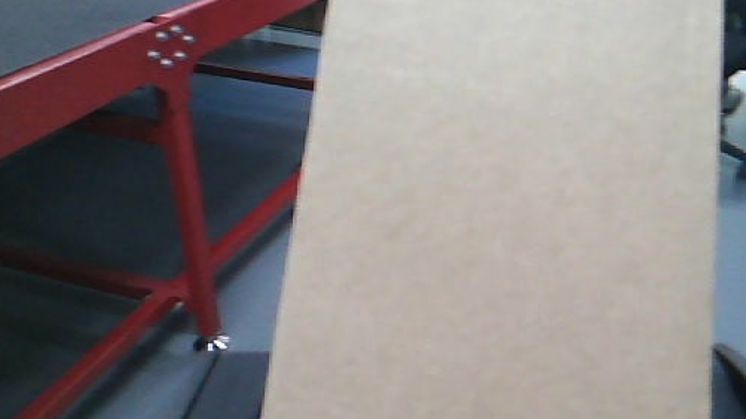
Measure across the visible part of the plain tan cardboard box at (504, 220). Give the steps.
Actual span ≈ 4.7 cm
Opposite edges: (296, 214), (715, 227)
Span in the image = √((715 - 296)² + (227 - 214)²) = 419 px
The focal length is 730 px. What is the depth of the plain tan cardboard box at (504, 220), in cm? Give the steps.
Distance from the camera = focal length · actual span / span in the image = 730 · 4.7 / 419 = 8.2 cm
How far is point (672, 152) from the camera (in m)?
0.083
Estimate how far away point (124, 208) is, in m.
2.205
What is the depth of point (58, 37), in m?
1.176
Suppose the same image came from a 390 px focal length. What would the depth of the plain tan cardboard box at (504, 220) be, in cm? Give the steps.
Distance from the camera = focal length · actual span / span in the image = 390 · 4.7 / 419 = 4.4 cm
